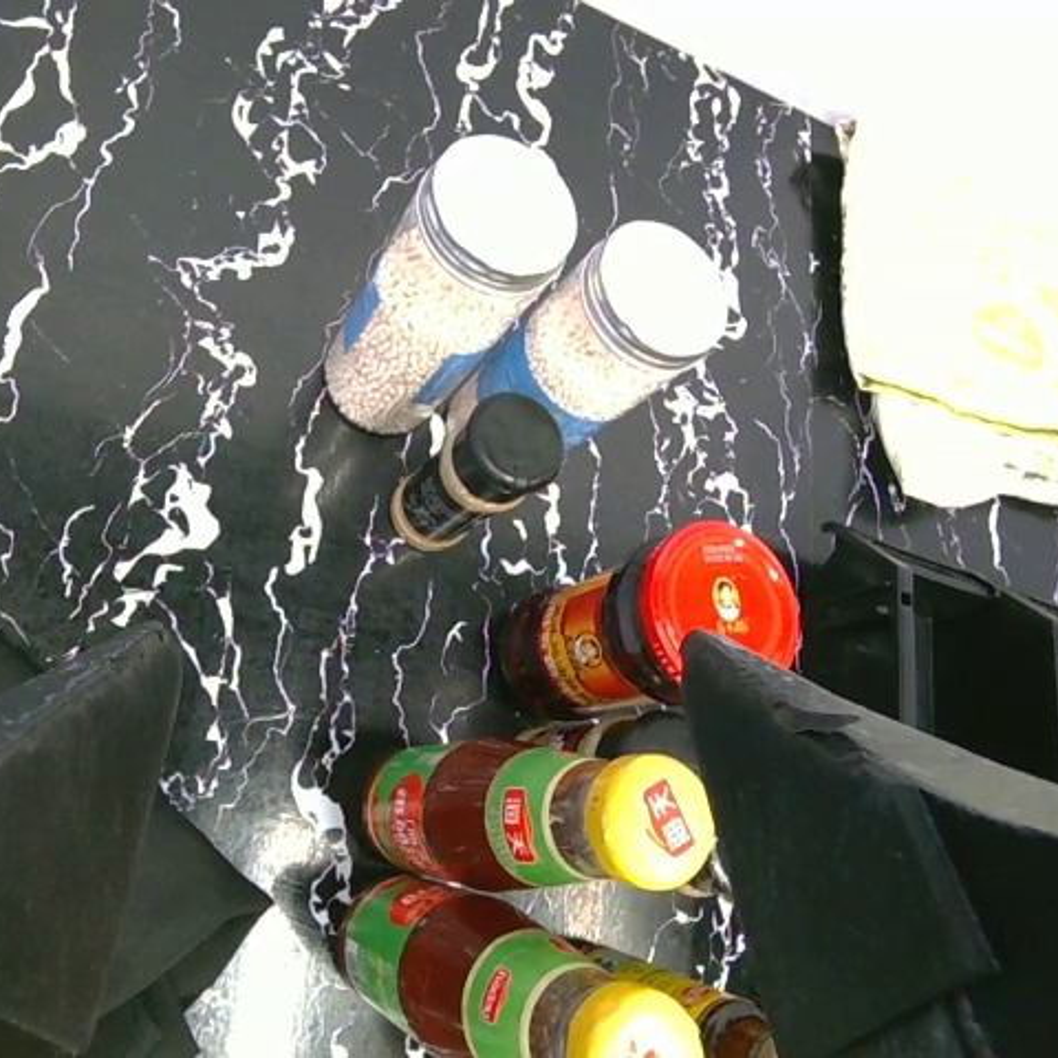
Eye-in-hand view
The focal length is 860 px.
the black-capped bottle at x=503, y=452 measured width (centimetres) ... 3.8
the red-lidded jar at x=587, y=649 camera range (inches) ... 13.5
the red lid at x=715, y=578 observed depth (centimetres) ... 31.0
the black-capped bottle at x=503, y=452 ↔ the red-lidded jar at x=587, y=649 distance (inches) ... 3.4
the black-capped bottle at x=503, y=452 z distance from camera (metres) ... 0.327
